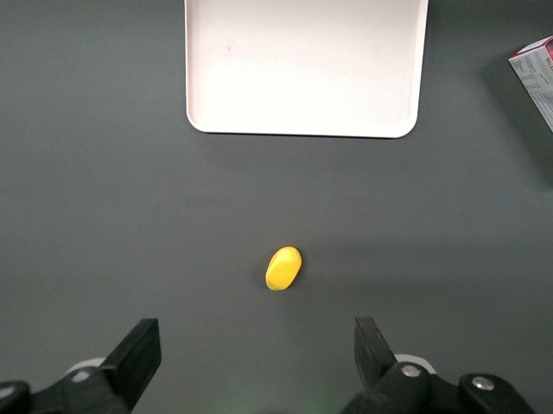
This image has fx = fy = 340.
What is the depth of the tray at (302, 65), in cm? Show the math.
Physical size ≈ 37.9 cm
Edge pixels: (186, 69), (421, 69)
Size in pixels = 421 - 186 = 235 px
Distance from the camera = focal length * physical size / size in pixels = 340 * 37.9 / 235 = 54.8 cm
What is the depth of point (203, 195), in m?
0.589
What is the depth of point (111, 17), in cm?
54.3
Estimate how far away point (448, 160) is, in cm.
55.6
